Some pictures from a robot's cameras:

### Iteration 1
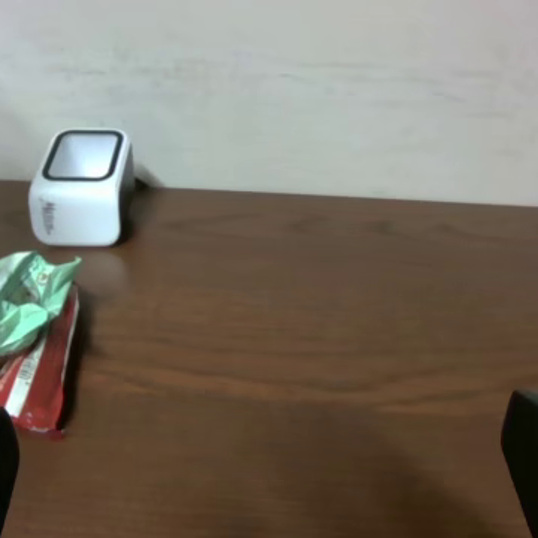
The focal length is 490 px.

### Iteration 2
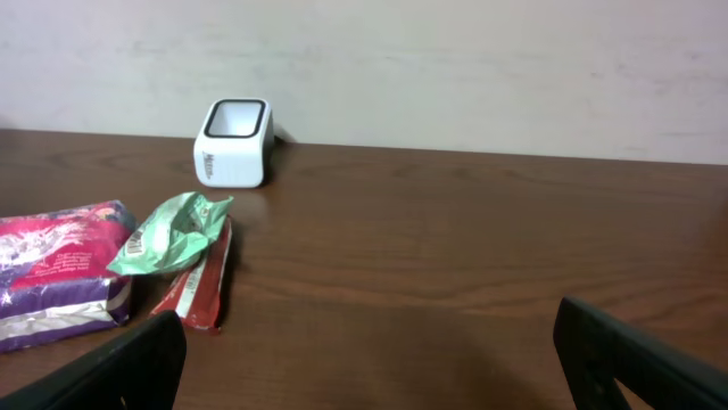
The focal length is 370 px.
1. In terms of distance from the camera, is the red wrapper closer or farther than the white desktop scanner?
Closer
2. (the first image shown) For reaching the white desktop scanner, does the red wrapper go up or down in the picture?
Up
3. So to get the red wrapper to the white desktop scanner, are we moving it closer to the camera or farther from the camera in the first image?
Farther
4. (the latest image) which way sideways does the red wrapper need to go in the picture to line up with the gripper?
Right
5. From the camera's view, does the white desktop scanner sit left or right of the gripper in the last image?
Left
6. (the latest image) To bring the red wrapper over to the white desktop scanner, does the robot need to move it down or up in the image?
Up
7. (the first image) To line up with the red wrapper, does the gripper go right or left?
Left
